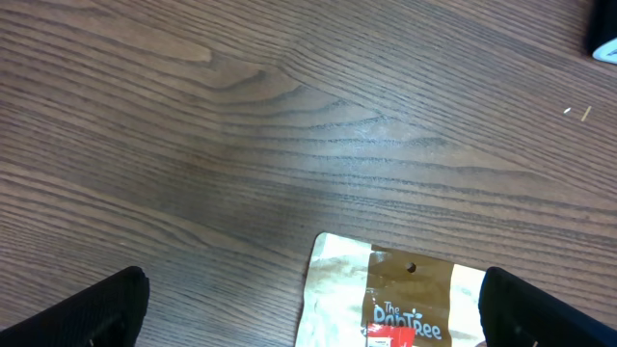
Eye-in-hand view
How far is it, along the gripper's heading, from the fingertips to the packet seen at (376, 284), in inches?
roughly 4.4 inches

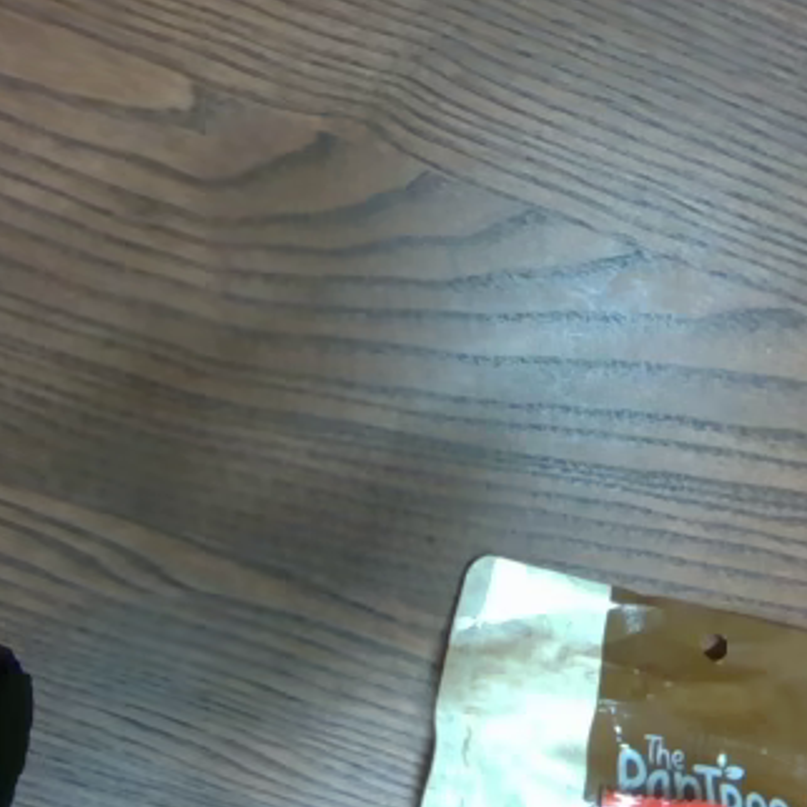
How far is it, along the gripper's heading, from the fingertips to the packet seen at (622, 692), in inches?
roughly 4.4 inches

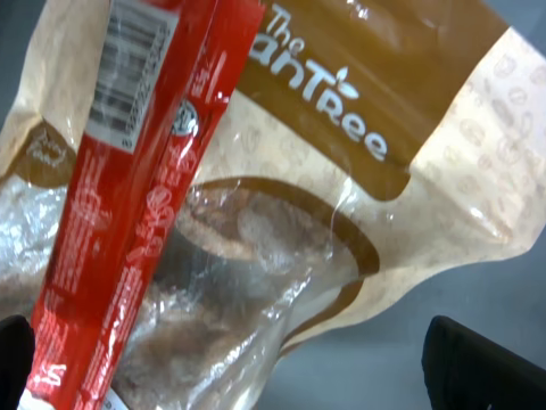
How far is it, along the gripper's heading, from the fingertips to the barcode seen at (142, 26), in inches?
roughly 1.2 inches

